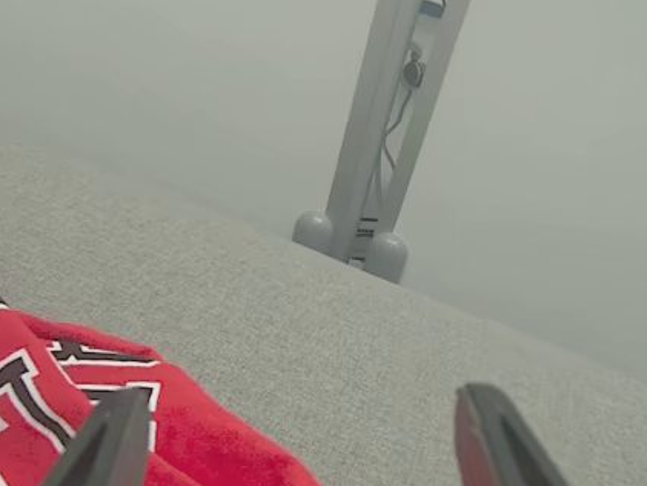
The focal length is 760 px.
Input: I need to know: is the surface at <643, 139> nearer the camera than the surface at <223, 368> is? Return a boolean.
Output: False
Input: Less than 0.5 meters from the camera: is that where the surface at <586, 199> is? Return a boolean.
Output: False
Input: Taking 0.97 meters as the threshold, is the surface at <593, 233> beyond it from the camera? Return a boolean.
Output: False
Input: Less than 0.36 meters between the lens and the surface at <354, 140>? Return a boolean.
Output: False
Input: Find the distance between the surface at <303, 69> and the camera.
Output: ~0.720 meters
